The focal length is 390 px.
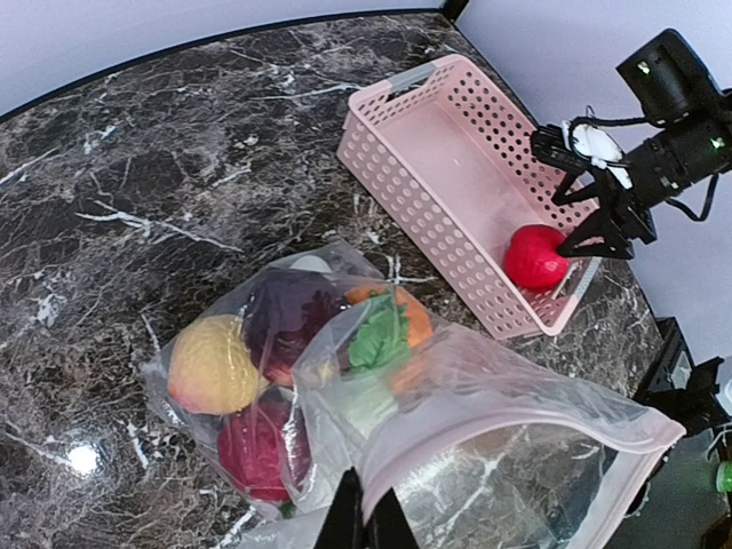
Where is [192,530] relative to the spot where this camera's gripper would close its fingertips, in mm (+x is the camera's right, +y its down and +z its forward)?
(-136, 154, 164)

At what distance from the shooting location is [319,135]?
16.37 inches

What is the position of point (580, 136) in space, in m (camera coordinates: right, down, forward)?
(0.194, -0.121, 0.287)

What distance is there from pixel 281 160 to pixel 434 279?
0.200 m

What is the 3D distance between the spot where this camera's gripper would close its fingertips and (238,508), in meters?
0.249

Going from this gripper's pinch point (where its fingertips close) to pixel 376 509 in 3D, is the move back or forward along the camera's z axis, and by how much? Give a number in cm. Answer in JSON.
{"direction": "back", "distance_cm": 2.1}

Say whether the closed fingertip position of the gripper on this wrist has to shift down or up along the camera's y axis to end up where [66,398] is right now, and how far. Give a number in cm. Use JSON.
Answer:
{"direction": "down", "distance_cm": 4.8}

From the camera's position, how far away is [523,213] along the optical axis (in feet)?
1.568

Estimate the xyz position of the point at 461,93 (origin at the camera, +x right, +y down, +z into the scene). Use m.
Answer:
(0.137, -0.237, 0.460)

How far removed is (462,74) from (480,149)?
10.3 centimetres

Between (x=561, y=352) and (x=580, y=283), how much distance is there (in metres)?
0.112

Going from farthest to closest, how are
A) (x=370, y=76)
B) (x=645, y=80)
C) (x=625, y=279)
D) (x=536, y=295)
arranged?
(x=625, y=279) → (x=370, y=76) → (x=536, y=295) → (x=645, y=80)

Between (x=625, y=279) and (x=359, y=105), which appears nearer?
(x=359, y=105)

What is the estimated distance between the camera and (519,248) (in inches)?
15.46

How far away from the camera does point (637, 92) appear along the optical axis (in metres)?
0.240

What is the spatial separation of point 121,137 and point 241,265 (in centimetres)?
19.4

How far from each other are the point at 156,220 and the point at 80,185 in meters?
0.093

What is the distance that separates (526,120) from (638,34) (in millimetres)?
281

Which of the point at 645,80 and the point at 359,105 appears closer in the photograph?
the point at 645,80

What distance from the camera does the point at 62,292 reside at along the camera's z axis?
27.9cm

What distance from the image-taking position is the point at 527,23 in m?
0.547

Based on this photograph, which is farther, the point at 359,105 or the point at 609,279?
the point at 609,279

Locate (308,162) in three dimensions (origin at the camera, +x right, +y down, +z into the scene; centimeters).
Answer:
(-5.0, -11.9, 39.9)

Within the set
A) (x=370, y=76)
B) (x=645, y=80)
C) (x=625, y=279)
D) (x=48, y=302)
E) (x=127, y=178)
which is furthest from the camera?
(x=625, y=279)

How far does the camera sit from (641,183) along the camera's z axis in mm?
278

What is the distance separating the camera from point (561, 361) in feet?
1.403

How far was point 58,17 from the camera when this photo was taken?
0.266 metres
